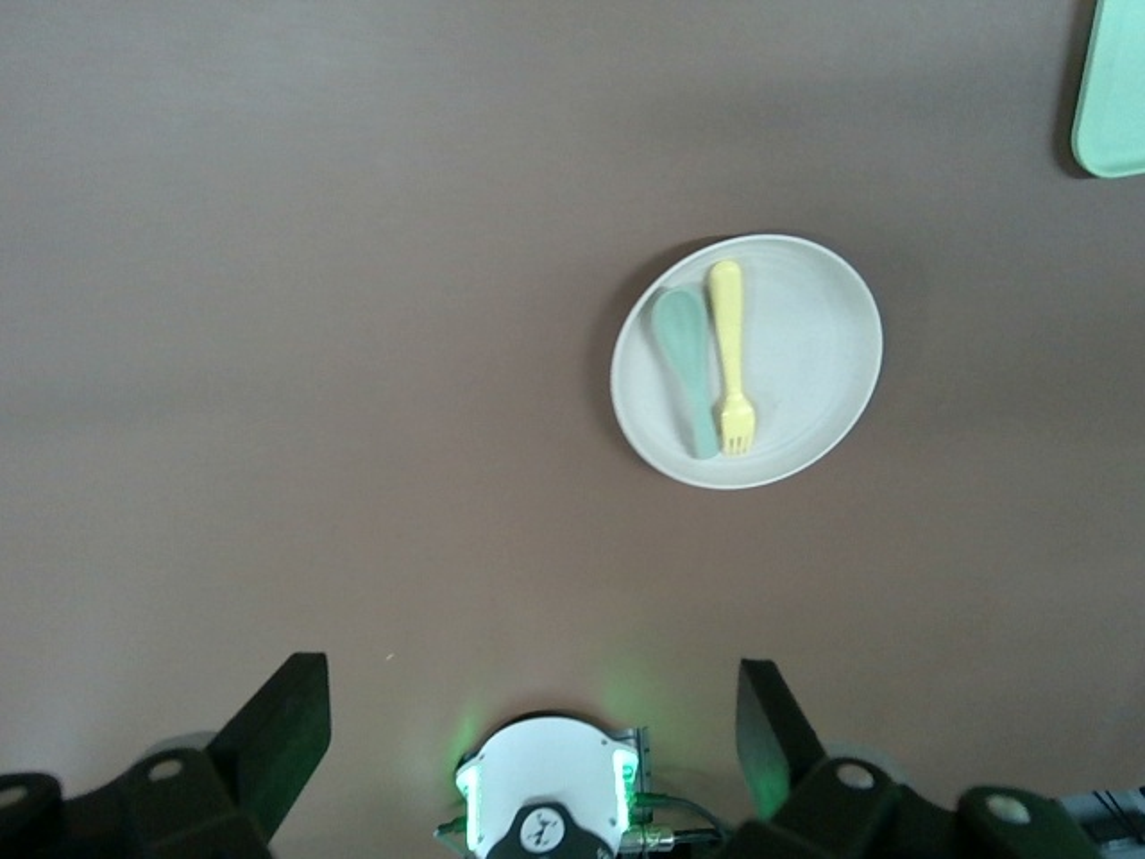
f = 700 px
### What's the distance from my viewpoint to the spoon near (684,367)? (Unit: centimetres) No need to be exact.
51 cm

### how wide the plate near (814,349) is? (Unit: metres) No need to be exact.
0.20 m

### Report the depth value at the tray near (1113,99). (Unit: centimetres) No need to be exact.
45 cm

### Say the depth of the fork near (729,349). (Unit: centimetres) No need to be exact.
51 cm

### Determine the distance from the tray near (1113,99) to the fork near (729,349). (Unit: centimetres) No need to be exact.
29 cm

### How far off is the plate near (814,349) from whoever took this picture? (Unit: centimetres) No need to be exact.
52 cm

